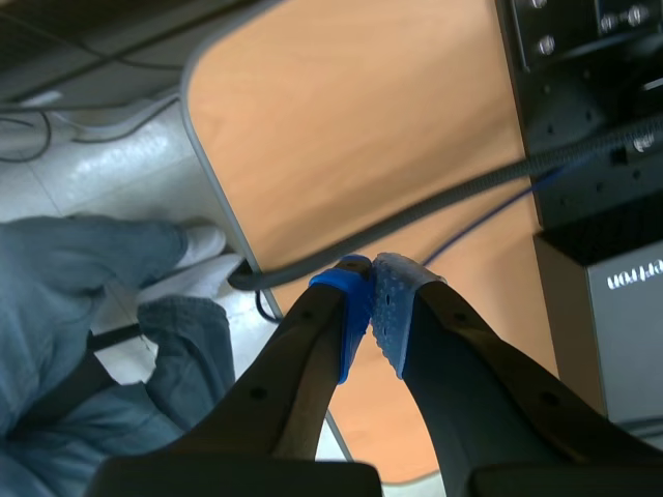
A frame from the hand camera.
### The point at (17, 176) is how far from the point at (226, 268)? (in cm)
Around 56.2 centimetres.

### The point at (494, 413) is how far from the point at (169, 386)? (in cm)
Around 86.4 centimetres.

### The point at (320, 241) is how far from the point at (368, 443)? (in cm)
Around 22.8 centimetres.

### Find the difference in distance from the camera, the point at (320, 241) versus the point at (494, 413). (in cm)
The point at (320, 241) sits 27.0 centimetres further back.

### whats closer to the camera the point at (17, 176) or the point at (368, 443)
The point at (368, 443) is closer.

### Would you say the point at (226, 268) lies more than 200 centimetres from where the camera is? (Y/N)
N

### distance camera the point at (169, 386)
(in cm)
Estimated at 81.9 centimetres.

### the depth at the point at (646, 172)? (in cm)
Its depth is about 32.4 centimetres.

